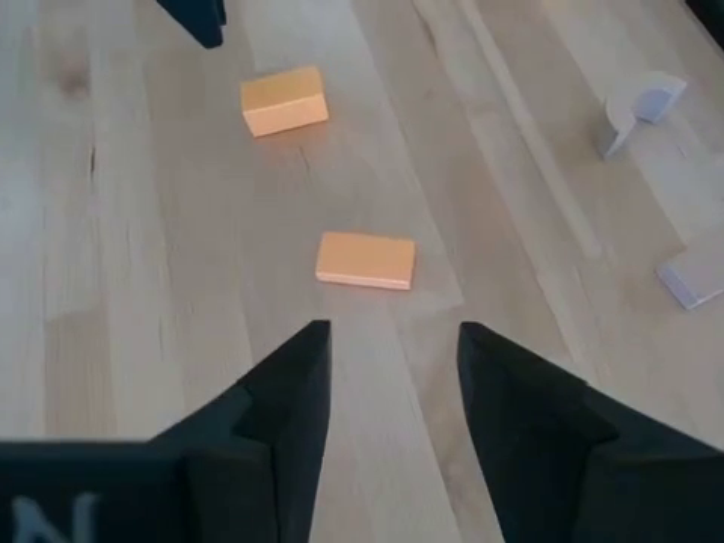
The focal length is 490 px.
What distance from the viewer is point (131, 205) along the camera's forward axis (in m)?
0.366

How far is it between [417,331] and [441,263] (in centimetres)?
4.9

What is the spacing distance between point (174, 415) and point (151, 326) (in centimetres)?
6.3

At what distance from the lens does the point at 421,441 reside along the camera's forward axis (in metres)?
0.285

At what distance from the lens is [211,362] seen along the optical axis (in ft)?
1.031

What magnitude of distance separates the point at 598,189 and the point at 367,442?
0.225 m

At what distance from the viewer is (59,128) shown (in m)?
0.402

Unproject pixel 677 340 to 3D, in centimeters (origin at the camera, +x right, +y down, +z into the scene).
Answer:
(18.6, 4.0, 29.1)

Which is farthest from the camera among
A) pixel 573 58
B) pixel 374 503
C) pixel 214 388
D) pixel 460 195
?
pixel 573 58

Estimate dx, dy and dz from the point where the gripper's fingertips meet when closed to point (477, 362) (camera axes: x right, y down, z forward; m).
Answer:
(0.015, -0.001, -0.014)

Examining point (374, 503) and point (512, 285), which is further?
point (512, 285)

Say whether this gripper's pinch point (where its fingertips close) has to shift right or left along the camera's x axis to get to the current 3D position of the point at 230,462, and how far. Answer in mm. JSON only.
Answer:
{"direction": "left", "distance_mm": 20}

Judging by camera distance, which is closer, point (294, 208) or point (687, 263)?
point (687, 263)

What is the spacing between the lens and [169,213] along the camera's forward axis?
36.0 centimetres

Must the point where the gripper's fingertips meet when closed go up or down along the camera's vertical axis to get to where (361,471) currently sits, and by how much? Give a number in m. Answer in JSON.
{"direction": "down", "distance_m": 0.097}

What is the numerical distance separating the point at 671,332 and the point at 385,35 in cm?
30.5

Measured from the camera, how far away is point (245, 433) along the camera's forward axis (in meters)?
0.061

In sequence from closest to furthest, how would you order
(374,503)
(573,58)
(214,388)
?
(374,503)
(214,388)
(573,58)

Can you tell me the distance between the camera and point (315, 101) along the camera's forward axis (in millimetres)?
358

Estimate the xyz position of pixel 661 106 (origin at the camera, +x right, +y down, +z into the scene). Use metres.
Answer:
(0.202, -0.112, 0.334)

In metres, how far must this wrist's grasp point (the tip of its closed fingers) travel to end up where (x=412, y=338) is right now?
0.201

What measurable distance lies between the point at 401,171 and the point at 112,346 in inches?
9.23

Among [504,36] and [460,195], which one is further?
[504,36]

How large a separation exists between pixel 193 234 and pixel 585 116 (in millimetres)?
296

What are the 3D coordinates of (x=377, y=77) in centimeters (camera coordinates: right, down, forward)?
(1.2, -15.4, 38.9)

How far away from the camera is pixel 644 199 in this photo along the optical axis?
0.327 m

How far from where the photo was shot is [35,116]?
0.410 metres
